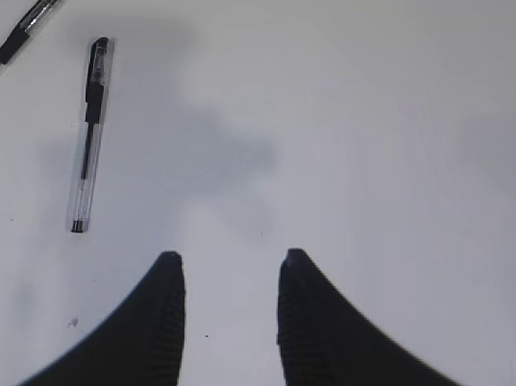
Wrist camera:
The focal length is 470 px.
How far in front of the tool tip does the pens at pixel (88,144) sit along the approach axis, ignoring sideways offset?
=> Roughly 23.4 cm ahead of the tips.
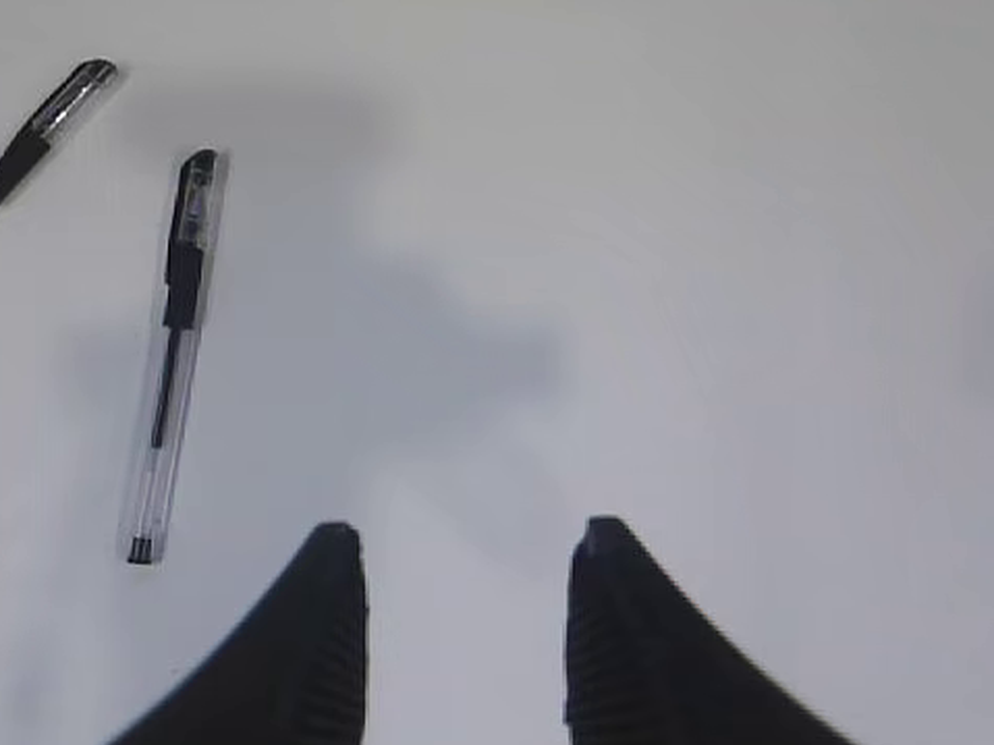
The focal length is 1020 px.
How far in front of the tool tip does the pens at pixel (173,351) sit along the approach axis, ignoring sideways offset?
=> Roughly 23.2 cm ahead of the tips.
